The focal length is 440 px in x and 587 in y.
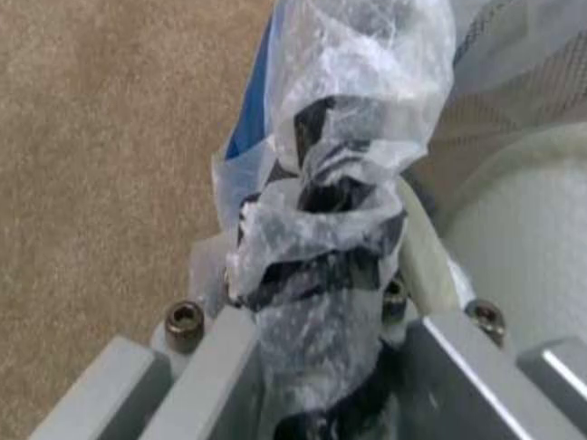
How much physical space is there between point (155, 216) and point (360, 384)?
0.902ft

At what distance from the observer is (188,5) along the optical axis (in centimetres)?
41.4

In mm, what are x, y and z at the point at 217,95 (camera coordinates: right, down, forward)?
(-70, -86, 397)

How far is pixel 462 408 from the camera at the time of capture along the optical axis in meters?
0.085

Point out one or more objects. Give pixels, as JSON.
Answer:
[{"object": "bag liner", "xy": [343, 160]}]

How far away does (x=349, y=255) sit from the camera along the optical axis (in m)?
0.099

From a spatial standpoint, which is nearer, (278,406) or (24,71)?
(278,406)

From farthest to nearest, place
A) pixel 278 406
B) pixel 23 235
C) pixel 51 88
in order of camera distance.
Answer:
pixel 51 88 → pixel 23 235 → pixel 278 406

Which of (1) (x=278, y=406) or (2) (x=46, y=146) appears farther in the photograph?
(2) (x=46, y=146)

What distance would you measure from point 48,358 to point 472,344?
28.7 cm

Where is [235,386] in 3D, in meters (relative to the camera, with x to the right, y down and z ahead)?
(-0.011, 0.022, 0.080)

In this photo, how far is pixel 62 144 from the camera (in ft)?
1.086

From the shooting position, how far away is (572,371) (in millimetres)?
83

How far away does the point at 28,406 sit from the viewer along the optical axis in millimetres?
276

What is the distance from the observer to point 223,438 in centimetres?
7.7

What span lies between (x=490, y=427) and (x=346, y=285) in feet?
0.111

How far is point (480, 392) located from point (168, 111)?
33.9 cm

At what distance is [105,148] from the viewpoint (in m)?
0.343
